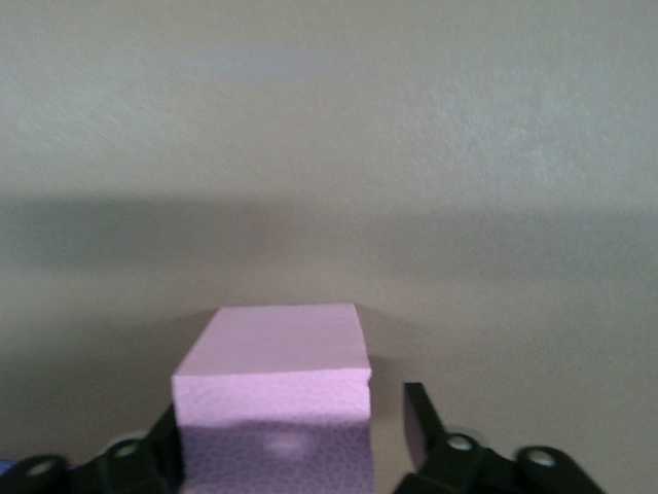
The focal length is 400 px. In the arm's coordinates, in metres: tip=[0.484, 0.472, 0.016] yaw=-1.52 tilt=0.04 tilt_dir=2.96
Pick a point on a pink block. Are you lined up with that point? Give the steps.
Pink block: pixel (272, 396)
Where the gripper would land: (305, 393)
Gap right in the picture ≈ -0.006 m
Gap up in the picture ≈ 0.025 m
Picture right, in the arm's axes = (cos(yaw), sin(yaw)) = (cos(-1.52), sin(-1.52)) = (0.051, -0.999)
Picture up, in the arm's axes = (-sin(yaw), cos(yaw)) = (0.999, 0.051)
Move = gap right × picture right + gap up × picture up = -0.006 × (0.051, -0.999) + 0.025 × (0.999, 0.051) = (0.025, 0.007) m
Target = tip + move = (0.484, 0.472) + (0.025, 0.007) = (0.509, 0.479) m
Length of the move = √(0.025² + 0.007²) = 0.026 m
Lined up (within 0.02 m)? 0.026 ≥ 0.02, so no
